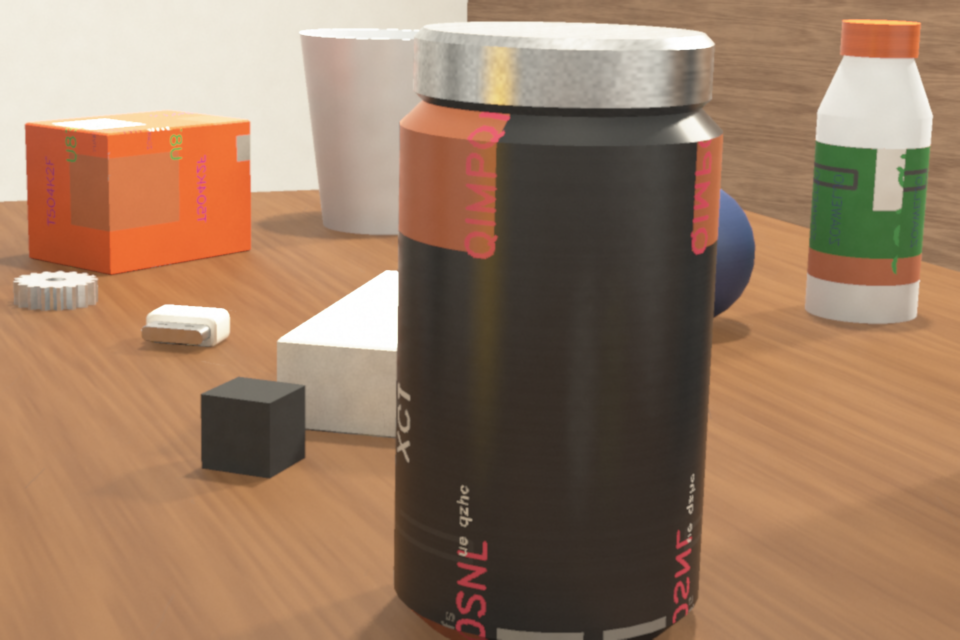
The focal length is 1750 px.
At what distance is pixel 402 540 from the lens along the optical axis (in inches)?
14.76

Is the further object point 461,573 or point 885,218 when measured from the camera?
point 885,218

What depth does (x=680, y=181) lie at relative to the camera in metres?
0.345

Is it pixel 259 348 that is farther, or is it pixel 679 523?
pixel 259 348

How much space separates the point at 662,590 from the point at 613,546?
18 mm

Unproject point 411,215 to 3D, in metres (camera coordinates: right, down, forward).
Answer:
(-0.014, -0.021, 0.357)

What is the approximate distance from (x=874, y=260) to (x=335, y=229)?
0.294m

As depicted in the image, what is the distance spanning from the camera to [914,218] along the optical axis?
68.6 cm

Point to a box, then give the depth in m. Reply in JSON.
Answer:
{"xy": [137, 190], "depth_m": 0.750}

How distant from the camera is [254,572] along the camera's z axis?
0.409 metres

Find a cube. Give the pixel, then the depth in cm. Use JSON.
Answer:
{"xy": [253, 427], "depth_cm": 47.7}

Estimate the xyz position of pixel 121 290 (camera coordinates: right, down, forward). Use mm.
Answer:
(-147, -12, 717)

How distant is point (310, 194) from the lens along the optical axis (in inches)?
38.78

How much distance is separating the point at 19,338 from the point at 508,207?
340 millimetres

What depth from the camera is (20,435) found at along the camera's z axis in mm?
513

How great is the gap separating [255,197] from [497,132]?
64.4 centimetres

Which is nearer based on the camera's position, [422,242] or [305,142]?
[422,242]

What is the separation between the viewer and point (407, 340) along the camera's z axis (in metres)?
0.364

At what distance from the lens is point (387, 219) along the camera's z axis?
86.0cm
